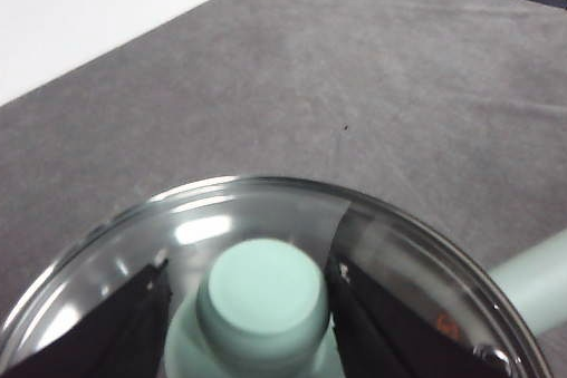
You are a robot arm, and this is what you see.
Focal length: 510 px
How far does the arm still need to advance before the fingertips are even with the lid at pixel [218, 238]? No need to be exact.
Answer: 7 centimetres.
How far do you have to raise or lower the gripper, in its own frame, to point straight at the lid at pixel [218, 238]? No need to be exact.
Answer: Down 3 centimetres.
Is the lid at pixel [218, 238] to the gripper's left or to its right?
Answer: Left.
